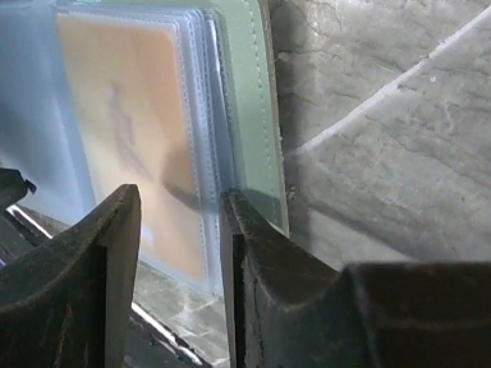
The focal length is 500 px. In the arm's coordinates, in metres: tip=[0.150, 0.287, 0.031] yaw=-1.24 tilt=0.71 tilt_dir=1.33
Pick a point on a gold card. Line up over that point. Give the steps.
Gold card: at (122, 64)
Where the gripper would land: (198, 182)
Gap right in the image ≈ -0.029 m
Gap up in the image ≈ 0.031 m
Image right, in the arm's axes = (cos(yaw), sin(yaw)) = (cos(-1.24), sin(-1.24)) = (0.325, -0.946)
Image up, in the arm's axes = (-sin(yaw), cos(yaw)) = (0.946, 0.325)
Move = gap right × image right + gap up × image up = -0.029 × (0.325, -0.946) + 0.031 × (0.946, 0.325) = (0.020, 0.038) m
Target = tip + move = (0.150, 0.287) + (0.020, 0.038) = (0.170, 0.325) m
Length of the move = √(0.020² + 0.038²) = 0.043 m
Lined up before the move (within 0.02 m)? 0.043 ≥ 0.02, so no
